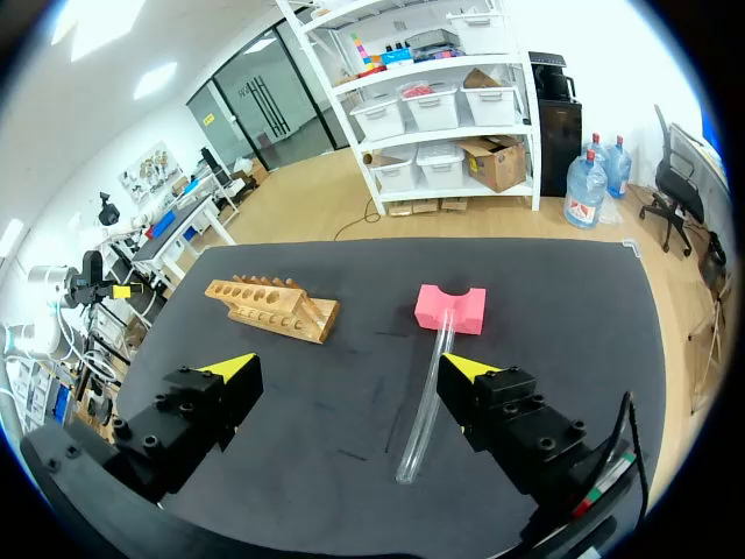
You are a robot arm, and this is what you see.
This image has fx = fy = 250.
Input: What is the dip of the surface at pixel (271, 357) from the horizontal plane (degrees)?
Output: 0
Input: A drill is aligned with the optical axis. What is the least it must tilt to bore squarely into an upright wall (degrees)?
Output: 45
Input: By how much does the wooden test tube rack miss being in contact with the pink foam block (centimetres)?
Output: 12.4
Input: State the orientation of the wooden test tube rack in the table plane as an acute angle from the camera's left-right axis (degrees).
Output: 17
